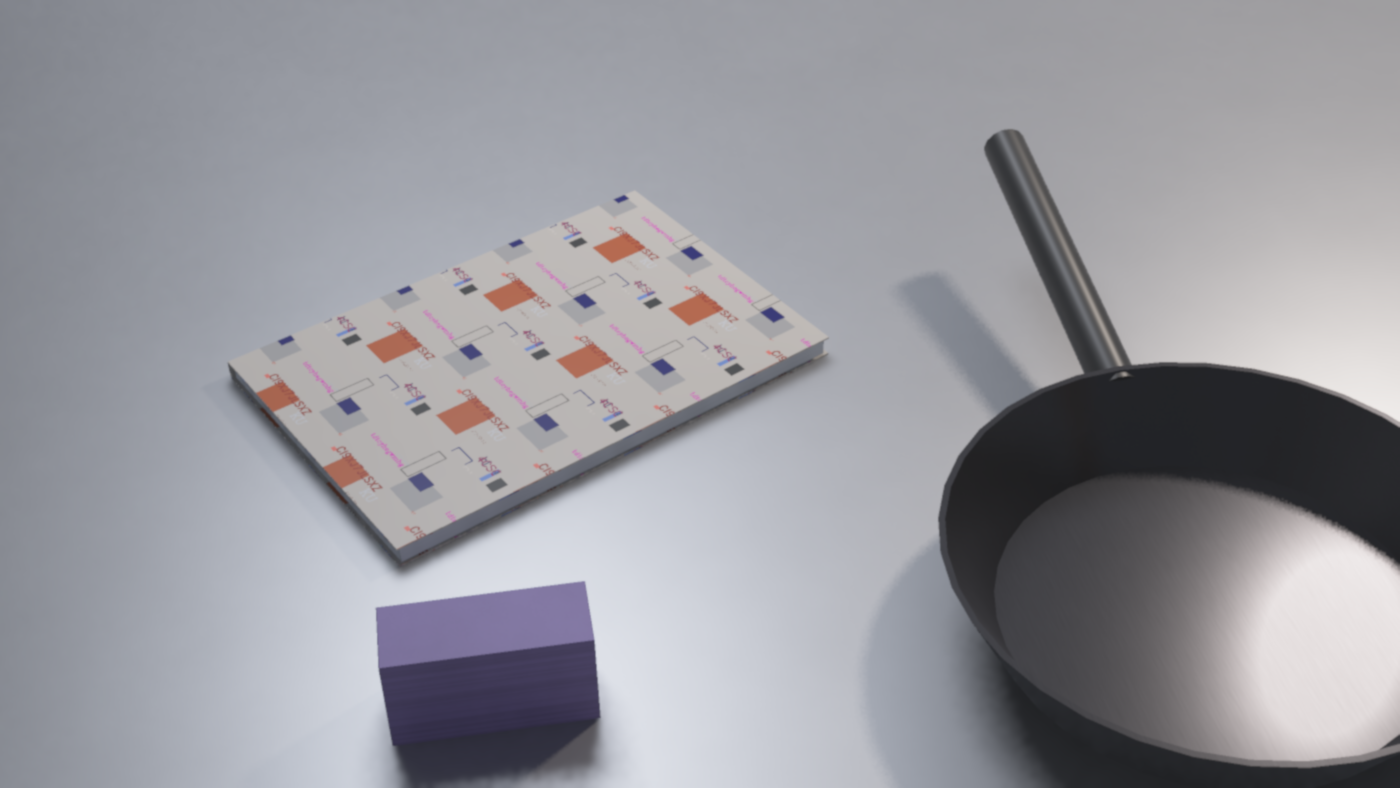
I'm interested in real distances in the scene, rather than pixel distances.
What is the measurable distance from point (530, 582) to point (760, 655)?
0.364ft

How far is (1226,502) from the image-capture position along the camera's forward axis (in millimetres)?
871

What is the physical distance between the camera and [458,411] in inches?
36.18

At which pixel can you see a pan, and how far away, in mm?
(1182, 548), 848 mm

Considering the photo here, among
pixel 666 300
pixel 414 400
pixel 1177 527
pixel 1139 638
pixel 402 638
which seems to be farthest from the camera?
pixel 666 300

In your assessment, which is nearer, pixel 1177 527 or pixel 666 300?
pixel 1177 527

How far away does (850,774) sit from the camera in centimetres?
75.8

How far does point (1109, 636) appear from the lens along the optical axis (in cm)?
80.8

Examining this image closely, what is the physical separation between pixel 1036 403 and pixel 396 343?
1.059 ft

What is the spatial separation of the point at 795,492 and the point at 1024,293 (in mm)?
199

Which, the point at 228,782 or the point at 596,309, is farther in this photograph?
the point at 596,309

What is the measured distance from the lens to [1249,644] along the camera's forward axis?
2.635ft

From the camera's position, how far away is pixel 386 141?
113.1 centimetres

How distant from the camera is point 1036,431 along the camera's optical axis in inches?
34.20

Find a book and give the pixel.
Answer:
(521, 371)

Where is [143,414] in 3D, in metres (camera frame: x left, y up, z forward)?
(0.275, -0.010, 0.939)

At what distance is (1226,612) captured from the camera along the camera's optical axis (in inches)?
32.19

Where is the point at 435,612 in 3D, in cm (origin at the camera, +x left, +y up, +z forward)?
(10.7, -8.8, 76.7)

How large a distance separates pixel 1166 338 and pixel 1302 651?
220 millimetres
